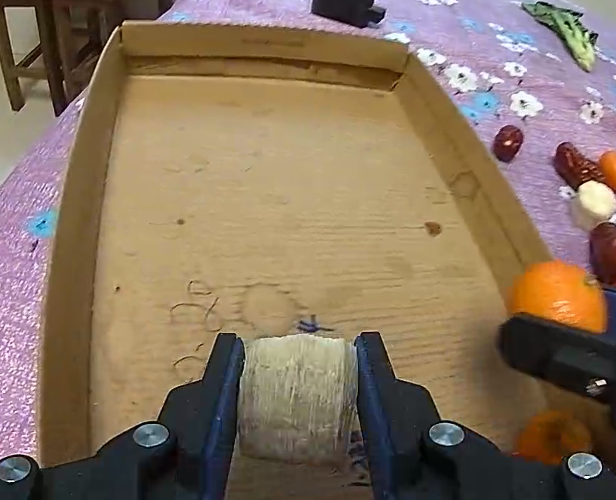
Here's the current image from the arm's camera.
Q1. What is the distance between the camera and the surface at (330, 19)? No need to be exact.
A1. ~39 centimeters.

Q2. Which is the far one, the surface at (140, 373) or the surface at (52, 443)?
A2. The surface at (140, 373).

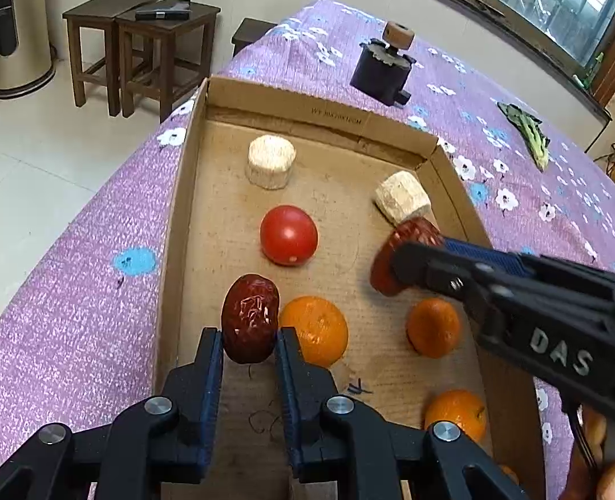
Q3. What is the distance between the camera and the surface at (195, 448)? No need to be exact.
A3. ~7 centimeters.

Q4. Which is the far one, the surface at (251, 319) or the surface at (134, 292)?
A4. The surface at (134, 292).

